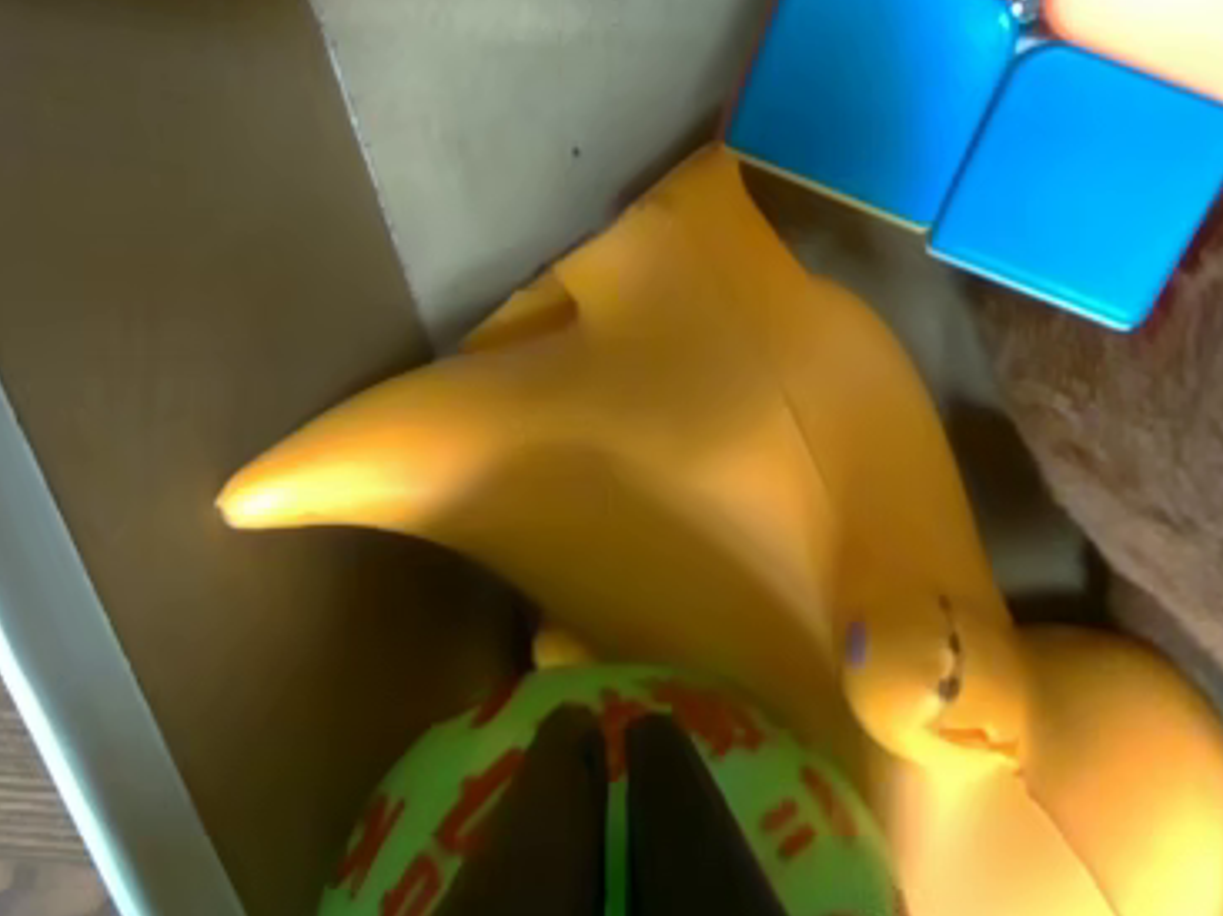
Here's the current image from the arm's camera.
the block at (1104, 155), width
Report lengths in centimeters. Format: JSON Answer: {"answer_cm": 2.3}
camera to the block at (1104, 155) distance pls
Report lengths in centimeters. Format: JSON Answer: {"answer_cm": 10.9}
